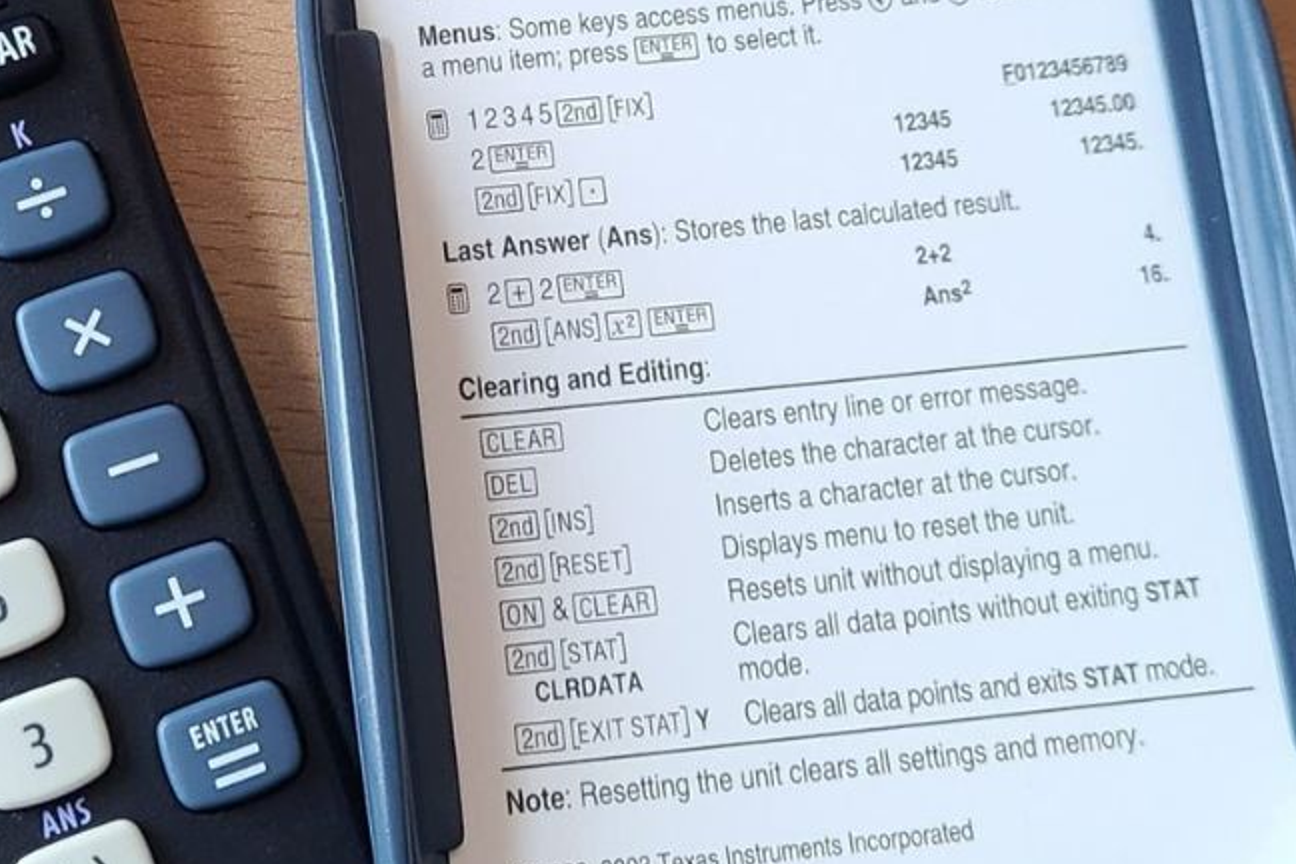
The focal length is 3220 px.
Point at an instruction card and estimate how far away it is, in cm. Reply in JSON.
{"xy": [813, 343], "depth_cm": 26.6}
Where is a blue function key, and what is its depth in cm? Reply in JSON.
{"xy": [231, 747], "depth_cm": 25.4}
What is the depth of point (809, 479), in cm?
26.3
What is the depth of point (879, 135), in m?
0.271
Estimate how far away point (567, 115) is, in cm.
27.0
